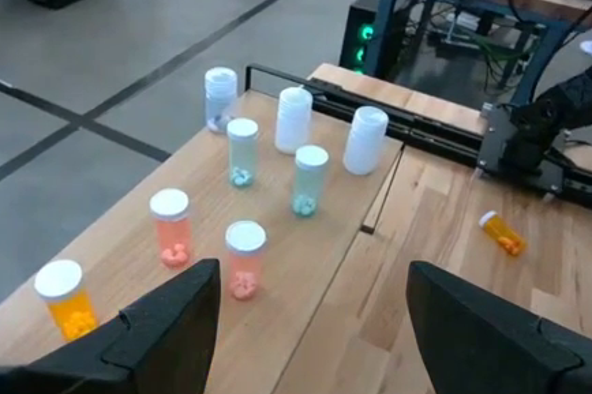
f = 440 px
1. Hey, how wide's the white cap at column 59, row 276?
0.026 m
